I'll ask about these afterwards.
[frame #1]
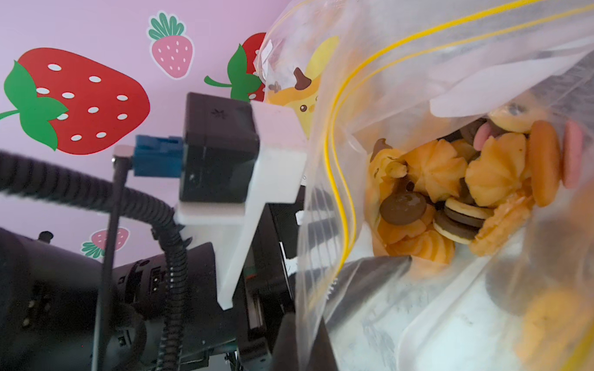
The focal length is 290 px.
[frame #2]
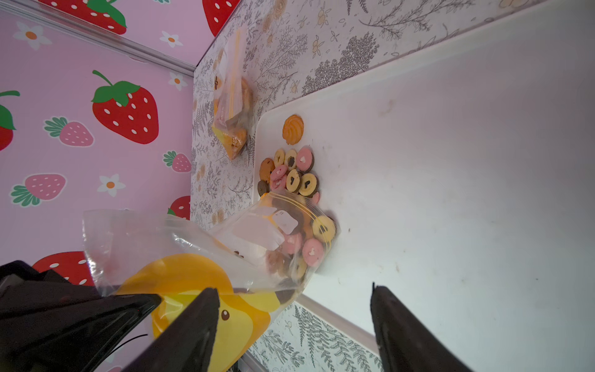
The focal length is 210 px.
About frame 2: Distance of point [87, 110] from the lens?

23.5 inches

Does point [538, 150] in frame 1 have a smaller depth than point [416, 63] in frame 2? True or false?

true

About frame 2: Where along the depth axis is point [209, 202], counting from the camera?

22.8 inches

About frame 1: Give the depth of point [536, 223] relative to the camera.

6.8 inches

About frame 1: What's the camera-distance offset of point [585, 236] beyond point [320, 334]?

2.8 inches

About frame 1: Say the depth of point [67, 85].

18.1 inches

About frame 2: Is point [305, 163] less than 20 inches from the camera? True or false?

true

